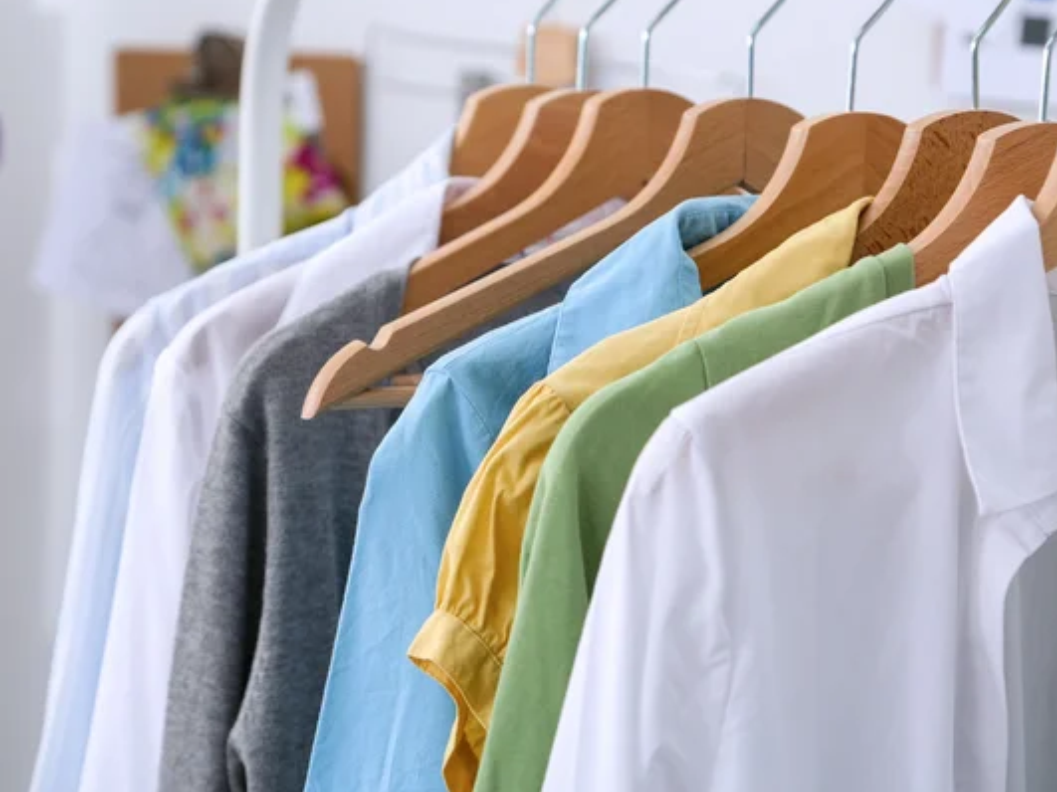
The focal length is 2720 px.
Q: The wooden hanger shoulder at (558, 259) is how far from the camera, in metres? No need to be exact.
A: 1.25 metres.
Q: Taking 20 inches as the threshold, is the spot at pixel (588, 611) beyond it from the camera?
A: Yep.
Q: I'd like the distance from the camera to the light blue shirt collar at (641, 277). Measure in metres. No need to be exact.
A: 1.16 metres.
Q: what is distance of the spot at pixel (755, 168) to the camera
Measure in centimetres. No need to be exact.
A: 130 centimetres.
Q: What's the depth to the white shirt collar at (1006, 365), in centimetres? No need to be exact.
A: 107 centimetres.
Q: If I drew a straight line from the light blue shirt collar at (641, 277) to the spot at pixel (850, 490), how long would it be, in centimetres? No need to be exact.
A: 15 centimetres.
